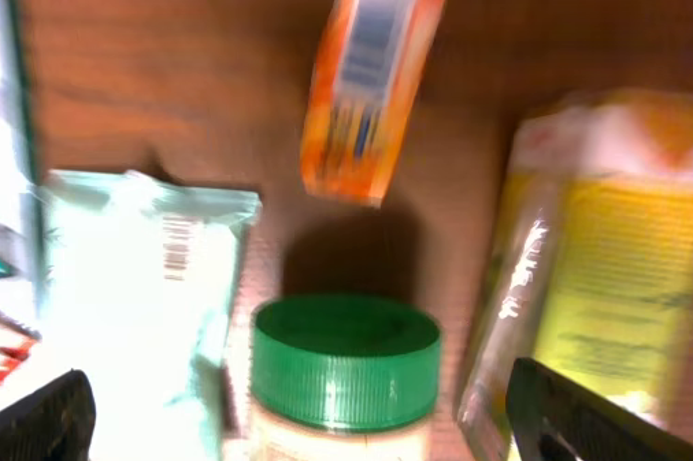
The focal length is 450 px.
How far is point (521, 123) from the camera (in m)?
0.168
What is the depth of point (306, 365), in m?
0.125
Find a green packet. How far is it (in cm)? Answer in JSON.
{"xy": [147, 235], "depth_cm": 16.5}
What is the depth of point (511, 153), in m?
0.171
